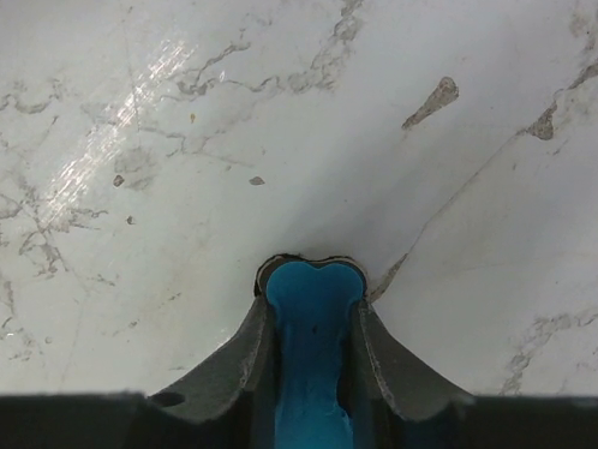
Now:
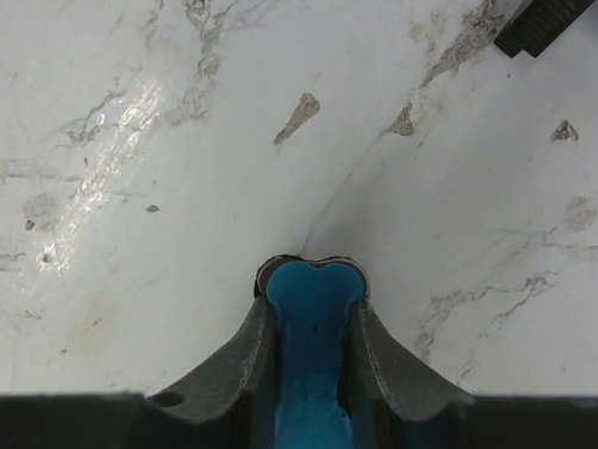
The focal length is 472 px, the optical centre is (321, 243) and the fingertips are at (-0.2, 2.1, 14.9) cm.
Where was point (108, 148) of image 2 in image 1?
[220, 106]
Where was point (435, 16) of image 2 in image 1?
out of view
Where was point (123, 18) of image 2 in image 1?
out of view
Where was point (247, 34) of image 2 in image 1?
[395, 0]
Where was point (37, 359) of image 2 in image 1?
[103, 329]
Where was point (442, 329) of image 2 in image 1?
[540, 353]
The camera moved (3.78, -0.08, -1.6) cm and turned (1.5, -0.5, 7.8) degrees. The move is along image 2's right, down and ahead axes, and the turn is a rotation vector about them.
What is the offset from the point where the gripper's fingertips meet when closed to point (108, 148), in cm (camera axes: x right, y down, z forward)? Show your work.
In image 1: (220, 106)
Lens distortion: small
With the camera's turn undone = (220, 106) rotated by (-1.5, 0.5, -7.8) degrees = (208, 134)
Disparity in x = 208 - 108 = 100 px
Pixels from centre = 208 - 321 = -113 px
Depth = (focal length * move right - pixels from centre * move ahead) / disparity = (472 * 3.78 - (-113) * (-1.6)) / 100 = (1784.16 - 180.8) / 100 = 1603.36 / 100 = 16.0 cm
Right of the camera = (x - centre x) * depth / focal length = (108 - 321) * 16.0 / 472 = -7.2 cm
Down from the camera = (y - centre y) * depth / focal length = (148 - 243) * 16.0 / 472 = -3.2 cm
Offset = (right, down, depth) - fingertips = (-7.2, -3.2, 16.0) - (-0.2, 2.1, 14.9) = (-7.0, -5.3, 1.1) cm
Would closing now pinch that exact spot? no
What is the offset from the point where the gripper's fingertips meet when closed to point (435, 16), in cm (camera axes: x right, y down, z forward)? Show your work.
In image 1: out of view, so can't triangulate
Estimated depth ≈ 15.9 cm
Right of the camera = (x - centre x) * depth / focal length = (435 - 321) * 15.9 / 472 = 3.8 cm
Down from the camera = (y - centre y) * depth / focal length = (16 - 243) * 15.9 / 472 = -7.6 cm
Offset = (right, down, depth) - fingertips = (3.8, -7.6, 15.9) - (-0.2, 2.1, 14.9) = (4.0, -9.7, 1.0) cm
Would closing now pinch that exact spot? no
